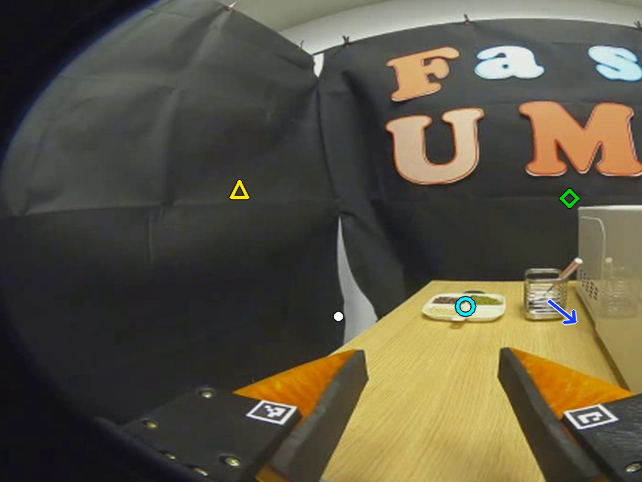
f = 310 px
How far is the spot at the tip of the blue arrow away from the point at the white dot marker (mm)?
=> 904
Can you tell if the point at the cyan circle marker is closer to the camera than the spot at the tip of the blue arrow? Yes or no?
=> No
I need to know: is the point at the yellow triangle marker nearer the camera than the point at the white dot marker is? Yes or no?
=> Yes
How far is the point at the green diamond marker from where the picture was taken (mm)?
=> 630
